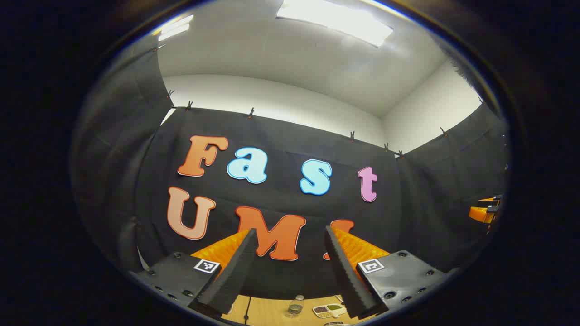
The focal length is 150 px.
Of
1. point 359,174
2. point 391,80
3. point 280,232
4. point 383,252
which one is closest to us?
point 383,252

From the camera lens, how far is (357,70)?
5.476 feet

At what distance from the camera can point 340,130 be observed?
6.311 ft

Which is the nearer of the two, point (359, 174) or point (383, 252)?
point (383, 252)

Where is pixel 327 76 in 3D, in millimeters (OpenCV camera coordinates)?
(623, -1632, 1881)

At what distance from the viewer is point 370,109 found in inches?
89.10

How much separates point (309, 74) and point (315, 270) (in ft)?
8.760

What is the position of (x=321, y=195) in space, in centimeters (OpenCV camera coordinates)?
(17.1, 19.6, 75.6)

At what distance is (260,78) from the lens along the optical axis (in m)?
2.056

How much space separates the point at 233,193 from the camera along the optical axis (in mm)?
685

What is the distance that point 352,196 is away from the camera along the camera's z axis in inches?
30.85

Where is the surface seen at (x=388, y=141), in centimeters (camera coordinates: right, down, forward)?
(178.5, -47.0, 212.3)

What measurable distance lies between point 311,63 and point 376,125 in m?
1.700

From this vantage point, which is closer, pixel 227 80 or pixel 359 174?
pixel 359 174

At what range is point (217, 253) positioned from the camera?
0.265 feet

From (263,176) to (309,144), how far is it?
384mm

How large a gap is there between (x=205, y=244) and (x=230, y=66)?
2.773 metres

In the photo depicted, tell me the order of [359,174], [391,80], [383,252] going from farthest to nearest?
[391,80] > [359,174] > [383,252]

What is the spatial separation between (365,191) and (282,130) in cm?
71.2

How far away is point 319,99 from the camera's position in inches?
83.15

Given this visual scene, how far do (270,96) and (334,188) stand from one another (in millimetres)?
1788

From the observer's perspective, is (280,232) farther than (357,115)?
No

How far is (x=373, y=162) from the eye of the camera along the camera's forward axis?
946 mm
